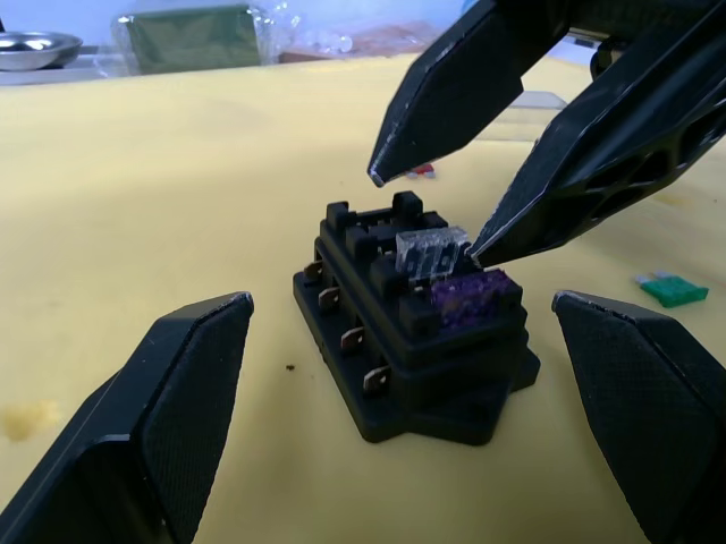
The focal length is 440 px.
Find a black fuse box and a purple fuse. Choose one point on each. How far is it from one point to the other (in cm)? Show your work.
Black fuse box: pixel (412, 373), depth ≈ 10.4 cm
Purple fuse: pixel (467, 299), depth ≈ 10.5 cm
Offset across the image ≈ 2.2 cm
Depth offset = 10.5 - 10.4 = 0.1 cm
Distance = sqrt(offset across the image^2 + depth offset^2) = sqrt(2.2^2 + 0.1^2) = 2.2 cm
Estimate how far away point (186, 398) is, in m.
0.067
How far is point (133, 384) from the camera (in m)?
0.063
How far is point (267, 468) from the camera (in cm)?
10.1
